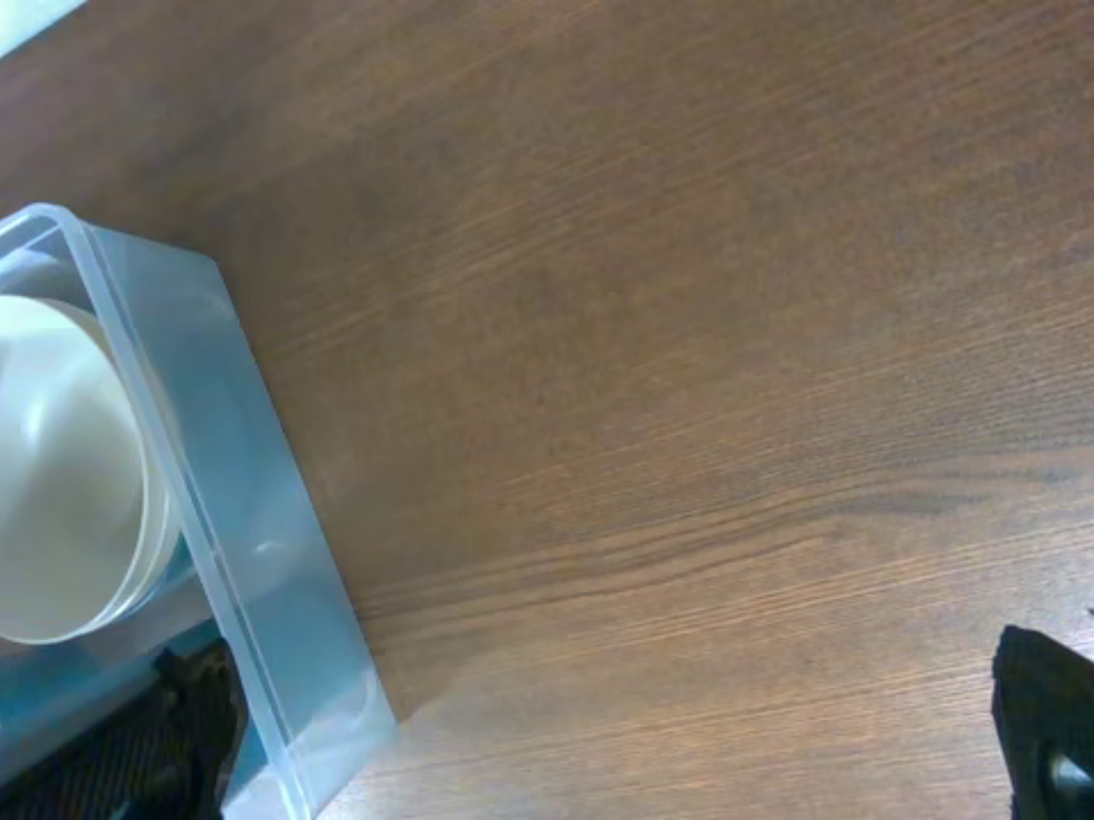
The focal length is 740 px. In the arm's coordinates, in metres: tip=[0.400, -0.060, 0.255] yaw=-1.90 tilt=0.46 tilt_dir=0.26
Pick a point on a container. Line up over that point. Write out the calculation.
Container: pixel (251, 588)
Where the gripper would land: (749, 457)
Error right in the picture ~ -0.219 m
Error up in the picture ~ -0.061 m
Picture right, in the arm's axes = (cos(yaw), sin(yaw)) = (cos(-1.90), sin(-1.90)) = (-0.323, -0.946)
Picture up, in the arm's axes = (-sin(yaw), cos(yaw)) = (0.946, -0.323)
Move = error right * picture right + error up * picture up = -0.219 * (-0.323, -0.946) + (-0.061) * (0.946, -0.323) = (0.013, 0.227) m
Target = tip + move = (0.400, -0.060) + (0.013, 0.227) = (0.413, 0.167) m
Length of the move = sqrt(0.013**2 + 0.227**2) = 0.227 m
Lined up already (within 0.02 m)? 0.227 >= 0.02, so no
